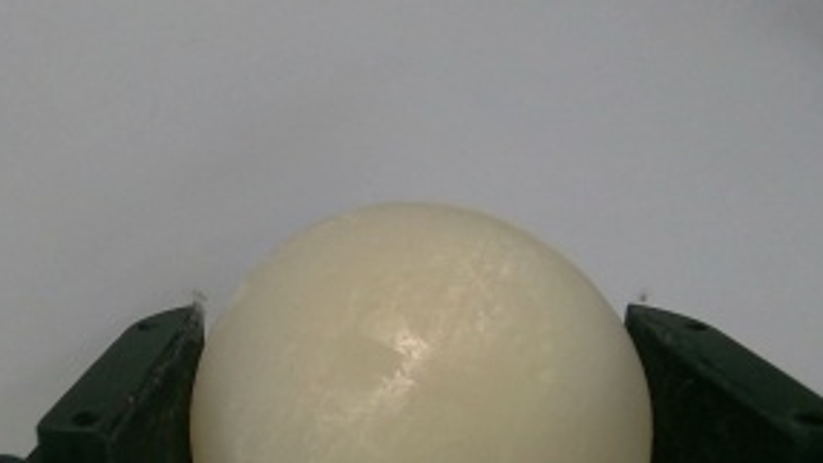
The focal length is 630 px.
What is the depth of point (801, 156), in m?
0.205
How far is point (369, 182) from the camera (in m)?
0.199
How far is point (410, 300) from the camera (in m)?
0.080
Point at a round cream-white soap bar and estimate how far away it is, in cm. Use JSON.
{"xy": [424, 404], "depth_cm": 7.5}
